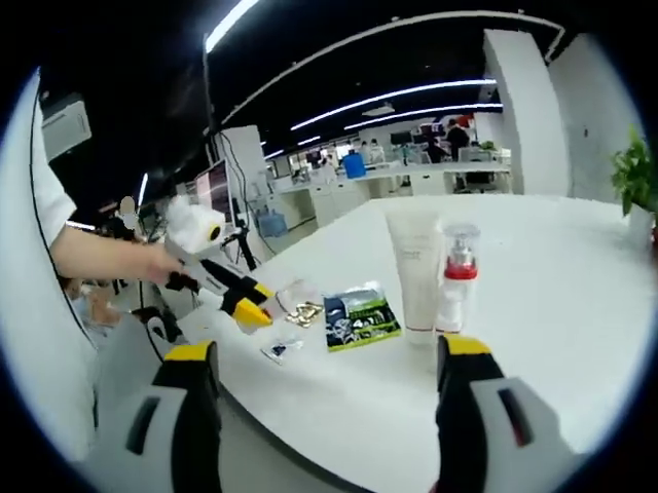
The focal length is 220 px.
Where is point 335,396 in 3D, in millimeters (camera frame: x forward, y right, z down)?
(219, 11, 188)

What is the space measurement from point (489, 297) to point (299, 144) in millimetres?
6048

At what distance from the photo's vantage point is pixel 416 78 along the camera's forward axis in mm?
3148

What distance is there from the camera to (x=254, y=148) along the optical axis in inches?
170.64

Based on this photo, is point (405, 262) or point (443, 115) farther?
point (443, 115)

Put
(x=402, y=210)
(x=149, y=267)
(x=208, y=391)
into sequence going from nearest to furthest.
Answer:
(x=208, y=391) < (x=149, y=267) < (x=402, y=210)

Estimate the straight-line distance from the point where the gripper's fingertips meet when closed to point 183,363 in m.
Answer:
0.10

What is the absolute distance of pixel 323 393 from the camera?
227mm

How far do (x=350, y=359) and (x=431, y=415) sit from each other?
14.2cm

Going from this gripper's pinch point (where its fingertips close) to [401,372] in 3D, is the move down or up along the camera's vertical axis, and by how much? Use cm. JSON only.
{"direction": "down", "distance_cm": 10.6}

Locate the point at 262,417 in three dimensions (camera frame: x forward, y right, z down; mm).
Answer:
(201, -82, 221)

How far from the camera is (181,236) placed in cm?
22.3

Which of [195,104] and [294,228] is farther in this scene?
[294,228]

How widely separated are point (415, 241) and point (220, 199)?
26.26 inches

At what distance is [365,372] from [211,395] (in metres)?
0.23

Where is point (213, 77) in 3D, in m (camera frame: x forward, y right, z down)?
(2.113, -1.668, -2.473)

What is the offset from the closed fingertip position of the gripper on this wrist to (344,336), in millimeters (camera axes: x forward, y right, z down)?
(189, 17, 87)

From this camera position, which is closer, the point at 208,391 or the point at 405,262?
the point at 208,391

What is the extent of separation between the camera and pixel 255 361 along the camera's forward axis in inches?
12.05

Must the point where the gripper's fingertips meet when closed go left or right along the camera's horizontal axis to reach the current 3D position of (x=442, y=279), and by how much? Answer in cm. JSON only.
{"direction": "right", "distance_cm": 11.1}

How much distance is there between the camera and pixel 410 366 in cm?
23.1

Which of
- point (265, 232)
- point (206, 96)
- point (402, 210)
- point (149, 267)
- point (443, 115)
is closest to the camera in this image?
point (149, 267)

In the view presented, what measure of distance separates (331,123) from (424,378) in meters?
6.22

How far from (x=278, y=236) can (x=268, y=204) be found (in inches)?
24.97

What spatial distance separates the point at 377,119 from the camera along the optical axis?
198.90 inches

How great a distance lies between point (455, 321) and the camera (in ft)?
0.56

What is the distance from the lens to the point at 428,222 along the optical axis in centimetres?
20.0
